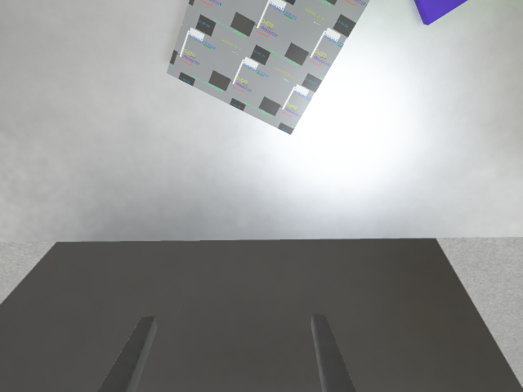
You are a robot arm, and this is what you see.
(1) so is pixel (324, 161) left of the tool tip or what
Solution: Nope
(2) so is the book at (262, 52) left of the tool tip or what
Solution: Nope
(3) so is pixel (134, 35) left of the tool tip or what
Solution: Yep
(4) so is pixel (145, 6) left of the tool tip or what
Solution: Yep
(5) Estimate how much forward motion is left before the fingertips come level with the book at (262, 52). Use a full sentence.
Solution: Moving straight along its axis, the tool tip reaches the level of the book at (262, 52) after 24.3cm.
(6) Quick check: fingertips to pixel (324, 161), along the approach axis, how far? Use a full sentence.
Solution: The forward offset of pixel (324, 161) from the gripper's fingertips along the gripper's axis is 26.7cm.
